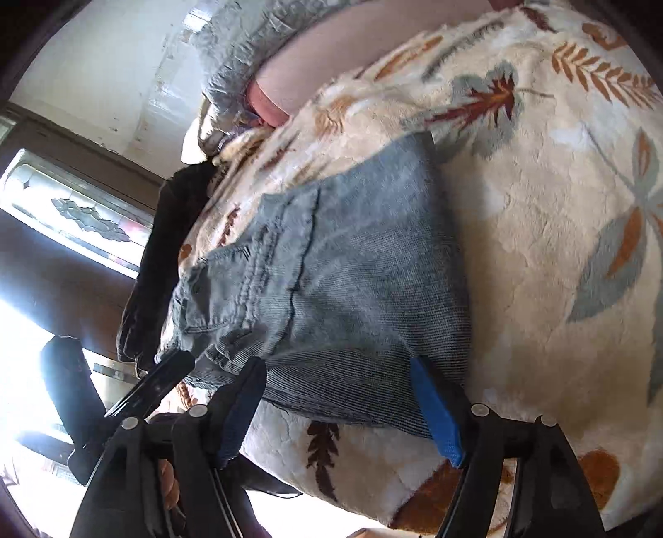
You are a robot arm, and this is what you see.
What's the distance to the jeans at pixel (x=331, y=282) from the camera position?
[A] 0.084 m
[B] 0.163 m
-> B
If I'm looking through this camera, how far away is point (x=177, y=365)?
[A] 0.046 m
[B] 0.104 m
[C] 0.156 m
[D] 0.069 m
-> C
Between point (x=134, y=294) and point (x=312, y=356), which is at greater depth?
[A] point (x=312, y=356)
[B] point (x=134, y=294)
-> B
